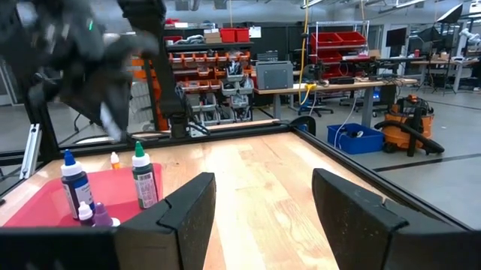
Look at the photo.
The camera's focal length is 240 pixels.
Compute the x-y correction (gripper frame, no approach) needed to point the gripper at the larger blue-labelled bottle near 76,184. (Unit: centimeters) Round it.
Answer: Left by 28 cm / down by 16 cm
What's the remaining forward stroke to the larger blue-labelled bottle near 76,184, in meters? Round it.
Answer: 0.24 m
